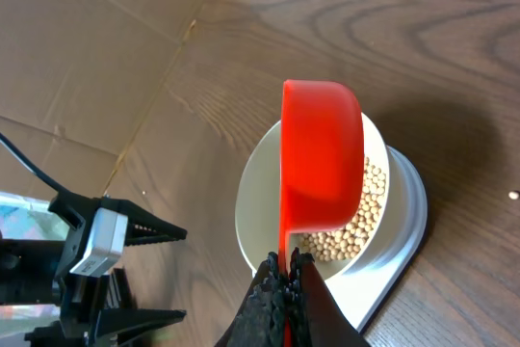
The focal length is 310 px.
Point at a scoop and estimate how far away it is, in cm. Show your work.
Pixel: (321, 165)
Opposite edges: (280, 174), (363, 175)
Size in the image = sqrt((363 - 280)^2 + (175 - 174)^2) = 83 px
Physical size ≈ 2.7 cm
Distance = focal length * physical size / size in the image = 310 * 2.7 / 83 = 10.1 cm
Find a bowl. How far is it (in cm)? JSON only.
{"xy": [250, 193], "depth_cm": 33.1}
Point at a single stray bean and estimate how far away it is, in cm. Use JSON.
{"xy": [514, 196], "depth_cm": 24.9}
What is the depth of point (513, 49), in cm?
28.5
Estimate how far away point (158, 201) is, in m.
0.694
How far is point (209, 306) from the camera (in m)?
0.463
